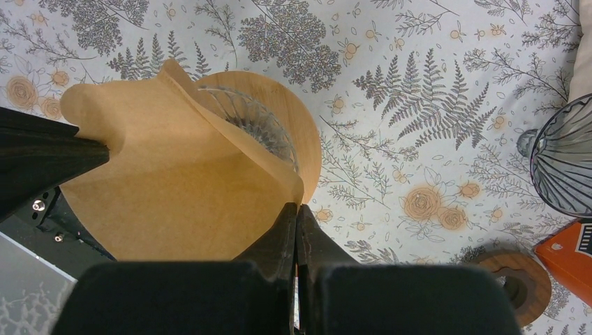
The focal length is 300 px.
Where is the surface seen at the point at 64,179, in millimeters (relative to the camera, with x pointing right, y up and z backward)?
(-102, -3, -130)

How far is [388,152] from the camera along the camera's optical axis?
13.68 inches

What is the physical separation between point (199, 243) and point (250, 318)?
0.132 meters

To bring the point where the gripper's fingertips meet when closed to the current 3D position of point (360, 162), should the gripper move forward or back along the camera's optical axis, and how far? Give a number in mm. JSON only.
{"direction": "forward", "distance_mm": 203}

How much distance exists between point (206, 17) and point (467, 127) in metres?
0.313

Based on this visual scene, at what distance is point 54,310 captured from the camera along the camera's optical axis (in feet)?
1.412

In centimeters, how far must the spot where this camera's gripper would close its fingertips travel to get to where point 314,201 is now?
21.9

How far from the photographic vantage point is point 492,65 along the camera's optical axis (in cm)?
31.9

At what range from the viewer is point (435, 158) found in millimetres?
344

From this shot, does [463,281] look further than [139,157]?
No

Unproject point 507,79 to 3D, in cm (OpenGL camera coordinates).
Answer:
(22.4, 9.8, -32.1)

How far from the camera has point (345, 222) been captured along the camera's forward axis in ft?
1.214

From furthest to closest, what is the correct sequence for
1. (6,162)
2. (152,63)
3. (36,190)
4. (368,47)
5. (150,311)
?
(152,63)
(368,47)
(36,190)
(6,162)
(150,311)

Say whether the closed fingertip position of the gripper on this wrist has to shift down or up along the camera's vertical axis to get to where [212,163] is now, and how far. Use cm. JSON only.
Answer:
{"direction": "up", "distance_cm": 2.2}

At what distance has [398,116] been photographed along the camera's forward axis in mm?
338

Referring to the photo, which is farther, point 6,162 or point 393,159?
point 393,159

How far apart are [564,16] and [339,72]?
23.2 centimetres

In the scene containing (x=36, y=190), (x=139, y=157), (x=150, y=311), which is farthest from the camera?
(x=139, y=157)

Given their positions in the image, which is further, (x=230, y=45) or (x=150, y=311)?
(x=230, y=45)

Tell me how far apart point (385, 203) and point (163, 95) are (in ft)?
0.947

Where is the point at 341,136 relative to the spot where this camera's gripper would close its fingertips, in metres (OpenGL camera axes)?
(0.049, 0.058, -0.198)

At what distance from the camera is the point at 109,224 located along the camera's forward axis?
0.491 ft

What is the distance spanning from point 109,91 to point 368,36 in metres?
0.275

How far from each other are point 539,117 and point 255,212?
341mm

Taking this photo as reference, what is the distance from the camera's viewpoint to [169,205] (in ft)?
0.518

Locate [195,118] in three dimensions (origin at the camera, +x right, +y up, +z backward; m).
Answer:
(-0.049, 0.025, -0.143)

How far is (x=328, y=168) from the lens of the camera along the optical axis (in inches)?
14.05
